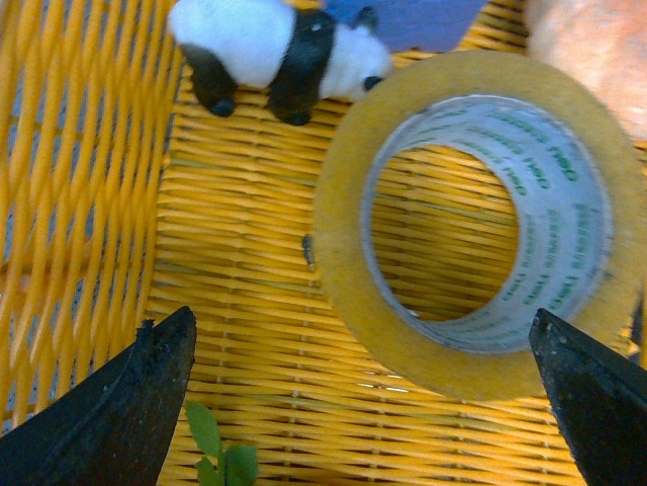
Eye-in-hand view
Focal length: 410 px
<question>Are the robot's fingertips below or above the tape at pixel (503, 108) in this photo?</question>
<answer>Below.</answer>
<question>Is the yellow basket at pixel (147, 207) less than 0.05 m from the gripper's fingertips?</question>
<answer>Nope.</answer>
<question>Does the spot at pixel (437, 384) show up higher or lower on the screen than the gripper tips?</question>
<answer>Lower.</answer>
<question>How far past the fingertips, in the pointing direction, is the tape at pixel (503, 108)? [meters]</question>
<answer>0.057 m.</answer>
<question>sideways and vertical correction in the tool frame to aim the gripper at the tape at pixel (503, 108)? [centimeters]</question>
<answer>4.9 cm to the right; 4.1 cm up.</answer>
